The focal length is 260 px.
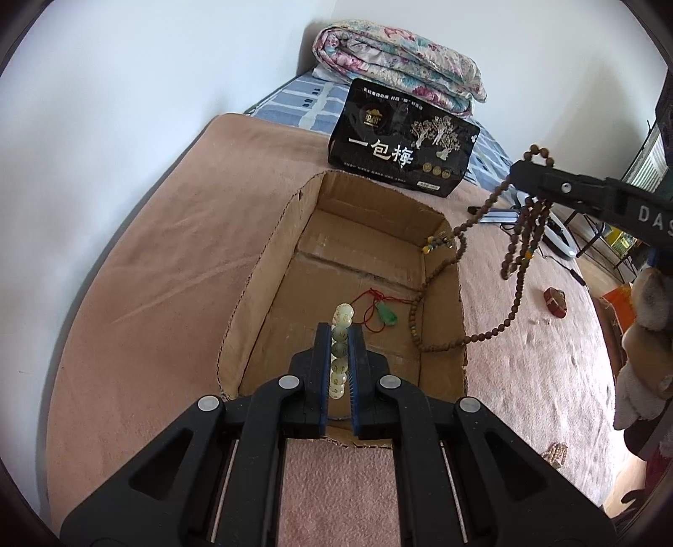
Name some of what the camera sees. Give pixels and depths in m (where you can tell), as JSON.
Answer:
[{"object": "black snack bag", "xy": [404, 143], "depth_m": 0.369}, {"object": "red cord", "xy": [376, 292]}, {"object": "open cardboard box", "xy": [269, 269], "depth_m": 0.213}, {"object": "necklace", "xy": [522, 236]}, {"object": "pale bead bracelet", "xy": [340, 337]}]

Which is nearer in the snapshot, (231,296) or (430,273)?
(231,296)

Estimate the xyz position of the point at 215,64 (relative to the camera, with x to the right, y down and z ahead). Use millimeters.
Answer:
(-212, -348, 311)

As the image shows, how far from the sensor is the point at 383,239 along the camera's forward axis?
1.058 feet

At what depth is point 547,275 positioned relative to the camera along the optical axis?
41.0cm

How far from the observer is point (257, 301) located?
0.196m

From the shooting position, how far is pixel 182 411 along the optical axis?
0.511 ft

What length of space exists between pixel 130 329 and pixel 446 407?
0.818ft

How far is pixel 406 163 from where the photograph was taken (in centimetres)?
38.8

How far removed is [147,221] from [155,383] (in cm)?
19.1

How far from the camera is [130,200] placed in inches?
9.79

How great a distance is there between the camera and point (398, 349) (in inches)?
9.33

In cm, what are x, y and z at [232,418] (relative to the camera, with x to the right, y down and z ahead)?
(-3.1, 4.5, 6.3)

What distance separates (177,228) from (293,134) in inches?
11.22

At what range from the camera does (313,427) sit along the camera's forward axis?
0.064 metres

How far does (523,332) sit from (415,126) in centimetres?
35.3

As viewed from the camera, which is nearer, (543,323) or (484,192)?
(543,323)

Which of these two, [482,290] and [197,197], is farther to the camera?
[482,290]
